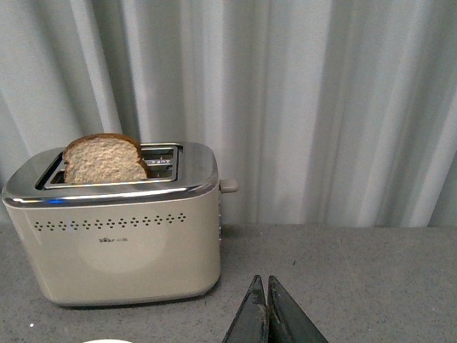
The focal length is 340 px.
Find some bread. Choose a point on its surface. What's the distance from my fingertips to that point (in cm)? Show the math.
Where the fingertips would meet: pixel (254, 284), depth ≈ 10.0 cm
Bread: pixel (101, 157), depth ≈ 40.4 cm
Forward = object depth - fingertip depth = 40.4 - 10.0 = 30.4 cm
Right of the fingertips ≈ -15.8 cm
Down from the fingertips ≈ -8.3 cm
Distance = sqrt(forward^2 + right^2 + down^2) = sqrt(30.4^2 + (-15.8)^2 + (-8.3)^2) = 35.3 cm
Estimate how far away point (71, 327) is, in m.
0.443
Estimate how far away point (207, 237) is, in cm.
42.4
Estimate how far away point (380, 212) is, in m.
0.643
